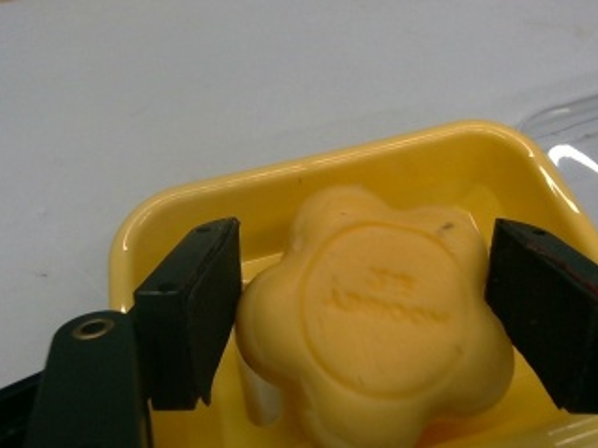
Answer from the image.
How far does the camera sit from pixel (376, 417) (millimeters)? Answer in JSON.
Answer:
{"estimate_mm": 82}
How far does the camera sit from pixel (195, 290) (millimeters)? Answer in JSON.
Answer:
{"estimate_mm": 74}
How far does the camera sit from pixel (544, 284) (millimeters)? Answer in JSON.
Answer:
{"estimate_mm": 78}
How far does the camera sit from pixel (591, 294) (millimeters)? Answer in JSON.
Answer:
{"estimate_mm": 67}
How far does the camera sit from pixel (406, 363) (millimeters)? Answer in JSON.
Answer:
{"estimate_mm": 84}
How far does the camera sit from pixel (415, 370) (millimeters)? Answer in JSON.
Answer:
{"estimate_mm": 84}
